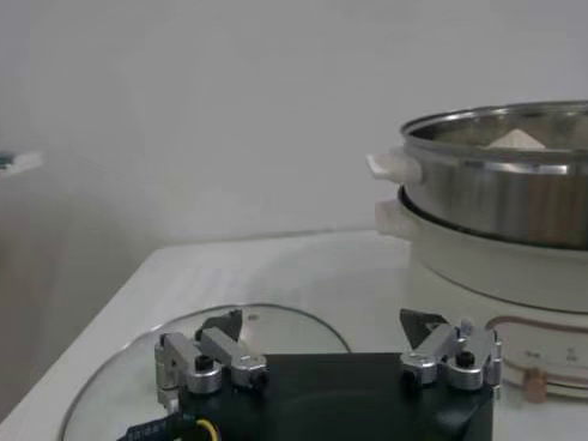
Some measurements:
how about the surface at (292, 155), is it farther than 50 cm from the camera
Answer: Yes.
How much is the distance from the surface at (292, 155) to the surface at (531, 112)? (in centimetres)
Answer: 36.8 cm.
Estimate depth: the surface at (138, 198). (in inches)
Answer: 29.3 in.
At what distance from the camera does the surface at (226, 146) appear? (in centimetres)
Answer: 70.3 cm.
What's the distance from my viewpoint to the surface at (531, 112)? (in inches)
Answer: 19.2 in.
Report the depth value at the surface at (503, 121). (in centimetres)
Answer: 49.2 cm.
